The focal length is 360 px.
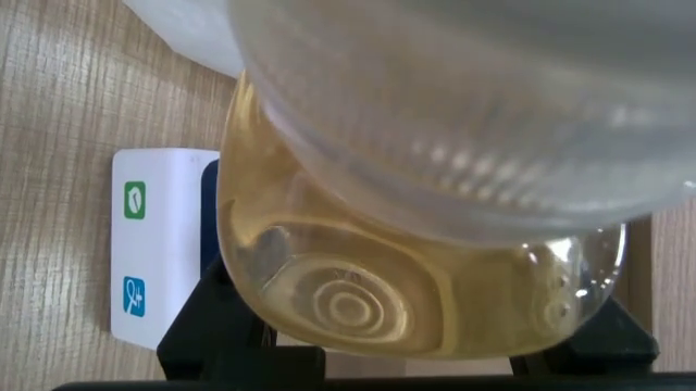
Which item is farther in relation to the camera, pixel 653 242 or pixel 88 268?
pixel 653 242

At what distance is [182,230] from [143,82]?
0.303 feet

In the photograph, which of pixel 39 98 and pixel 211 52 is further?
pixel 211 52

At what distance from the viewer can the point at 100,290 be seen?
0.170 meters

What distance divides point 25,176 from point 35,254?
3.4 centimetres

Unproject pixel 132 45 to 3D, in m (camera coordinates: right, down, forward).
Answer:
(-0.111, -0.077, 0.183)

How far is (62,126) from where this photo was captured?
6.23 inches

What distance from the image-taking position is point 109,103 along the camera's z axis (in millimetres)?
174

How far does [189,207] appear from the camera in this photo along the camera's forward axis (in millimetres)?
152

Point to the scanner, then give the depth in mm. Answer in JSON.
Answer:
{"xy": [152, 261], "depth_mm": 155}

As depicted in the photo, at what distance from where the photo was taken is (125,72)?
7.09 inches

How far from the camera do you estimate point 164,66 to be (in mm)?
196

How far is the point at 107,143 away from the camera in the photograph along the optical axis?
17.3 cm

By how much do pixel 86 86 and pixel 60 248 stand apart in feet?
0.250

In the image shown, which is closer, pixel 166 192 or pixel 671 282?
pixel 166 192

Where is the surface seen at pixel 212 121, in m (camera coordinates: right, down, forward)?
(-0.085, -0.046, 0.224)

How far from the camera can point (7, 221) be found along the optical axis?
0.143m

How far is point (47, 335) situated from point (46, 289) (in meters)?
0.020
